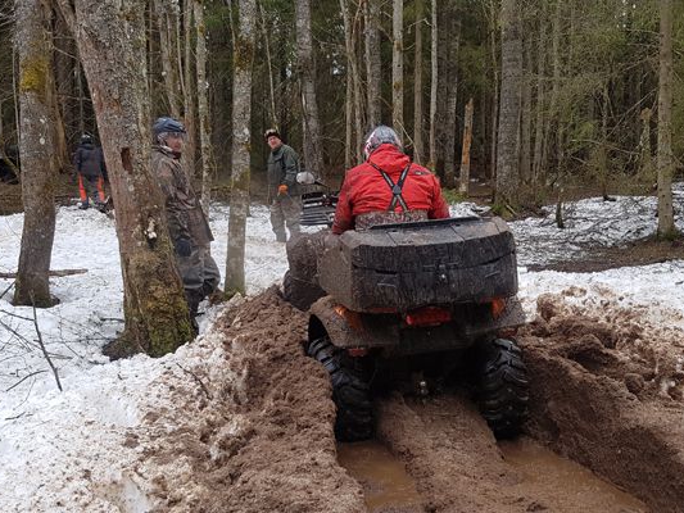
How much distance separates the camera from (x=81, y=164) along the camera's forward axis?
1828cm

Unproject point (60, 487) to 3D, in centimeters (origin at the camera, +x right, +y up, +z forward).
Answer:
(-148, -122, 353)

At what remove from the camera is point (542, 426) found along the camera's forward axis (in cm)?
485

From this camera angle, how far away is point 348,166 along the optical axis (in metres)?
22.6

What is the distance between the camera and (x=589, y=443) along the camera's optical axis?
171 inches

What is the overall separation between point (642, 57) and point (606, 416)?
38.6ft

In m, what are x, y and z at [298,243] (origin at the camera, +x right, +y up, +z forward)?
(-0.43, 0.13, 6.56)

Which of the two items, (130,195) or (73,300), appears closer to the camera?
(130,195)

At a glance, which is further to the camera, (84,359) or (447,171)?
(447,171)

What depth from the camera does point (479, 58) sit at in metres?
28.5

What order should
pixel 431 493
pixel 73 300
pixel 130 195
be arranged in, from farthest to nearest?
pixel 73 300
pixel 130 195
pixel 431 493

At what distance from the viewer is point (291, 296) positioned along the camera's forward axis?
681 centimetres

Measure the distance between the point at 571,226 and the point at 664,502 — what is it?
13.4 m

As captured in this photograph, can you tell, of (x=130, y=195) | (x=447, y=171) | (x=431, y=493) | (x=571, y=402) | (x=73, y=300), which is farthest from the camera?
(x=447, y=171)

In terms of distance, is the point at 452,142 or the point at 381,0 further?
the point at 452,142

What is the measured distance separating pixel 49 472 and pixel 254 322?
296 centimetres

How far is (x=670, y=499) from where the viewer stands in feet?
11.8

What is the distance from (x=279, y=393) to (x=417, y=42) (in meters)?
19.5

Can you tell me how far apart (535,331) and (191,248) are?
395cm

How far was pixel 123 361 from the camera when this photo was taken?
19.0 ft

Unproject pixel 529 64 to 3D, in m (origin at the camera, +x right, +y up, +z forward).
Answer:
(7.67, 7.85, 27.18)

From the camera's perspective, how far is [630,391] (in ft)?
15.6

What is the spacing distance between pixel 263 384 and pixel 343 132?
2870 cm
